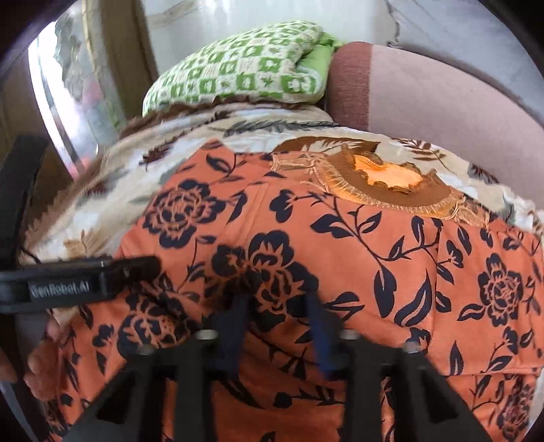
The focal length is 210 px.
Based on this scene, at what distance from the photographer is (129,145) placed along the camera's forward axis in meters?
0.325

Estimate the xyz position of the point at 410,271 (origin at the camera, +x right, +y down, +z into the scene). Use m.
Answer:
(0.083, 0.021, 0.107)

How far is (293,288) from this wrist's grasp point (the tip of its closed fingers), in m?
0.015

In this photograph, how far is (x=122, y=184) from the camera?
27.5 centimetres

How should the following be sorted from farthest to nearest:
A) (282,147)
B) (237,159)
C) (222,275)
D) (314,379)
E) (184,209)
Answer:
(282,147) > (237,159) > (184,209) > (222,275) > (314,379)

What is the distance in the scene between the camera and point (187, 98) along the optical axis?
354mm

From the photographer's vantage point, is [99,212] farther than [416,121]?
No

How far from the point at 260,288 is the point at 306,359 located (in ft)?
0.168

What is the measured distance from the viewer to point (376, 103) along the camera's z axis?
29.4cm

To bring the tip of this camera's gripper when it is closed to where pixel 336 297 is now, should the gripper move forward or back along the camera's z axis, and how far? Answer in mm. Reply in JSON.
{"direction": "back", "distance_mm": 20}

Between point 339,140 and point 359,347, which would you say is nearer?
point 359,347

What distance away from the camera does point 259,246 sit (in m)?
0.139

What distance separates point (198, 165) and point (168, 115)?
0.905ft

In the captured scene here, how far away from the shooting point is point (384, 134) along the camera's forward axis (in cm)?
32.1

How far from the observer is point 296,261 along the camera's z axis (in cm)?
12.7

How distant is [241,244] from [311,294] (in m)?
0.060

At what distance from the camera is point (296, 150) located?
0.851ft

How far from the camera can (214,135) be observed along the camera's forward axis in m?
0.314

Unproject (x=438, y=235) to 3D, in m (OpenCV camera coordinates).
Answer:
(0.125, -0.001, 0.123)

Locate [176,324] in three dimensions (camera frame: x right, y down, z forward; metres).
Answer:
(-0.061, 0.055, 0.111)

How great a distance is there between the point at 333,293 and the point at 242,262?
0.203 feet

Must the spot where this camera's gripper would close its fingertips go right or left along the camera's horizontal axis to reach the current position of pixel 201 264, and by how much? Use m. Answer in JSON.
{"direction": "left", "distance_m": 0.053}

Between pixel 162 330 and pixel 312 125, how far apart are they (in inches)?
13.92

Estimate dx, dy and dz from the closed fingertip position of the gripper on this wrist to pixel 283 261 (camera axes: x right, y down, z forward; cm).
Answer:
(0.4, -2.1, 0.0)

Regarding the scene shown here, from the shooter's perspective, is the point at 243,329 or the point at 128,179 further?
the point at 128,179

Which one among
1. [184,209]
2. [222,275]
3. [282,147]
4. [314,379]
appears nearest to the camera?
[314,379]

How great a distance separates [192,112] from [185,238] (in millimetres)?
319
